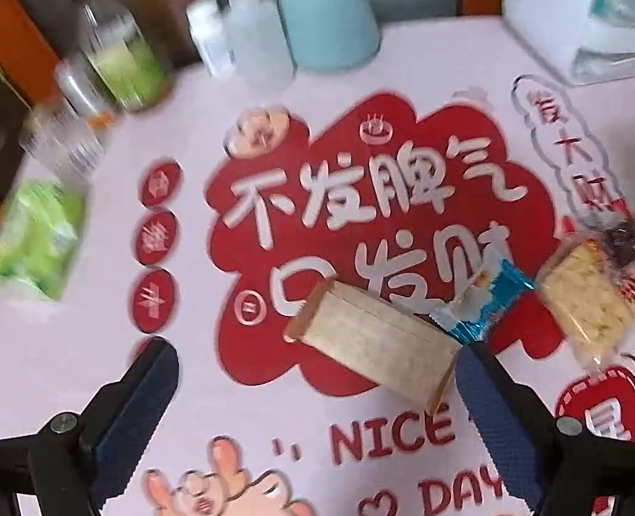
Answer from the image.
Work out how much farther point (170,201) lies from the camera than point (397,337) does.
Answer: 0.103 metres farther.
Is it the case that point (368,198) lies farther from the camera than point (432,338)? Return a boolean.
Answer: true
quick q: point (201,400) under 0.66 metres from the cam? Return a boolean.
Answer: true
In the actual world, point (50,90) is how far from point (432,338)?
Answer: About 0.597 metres apart.
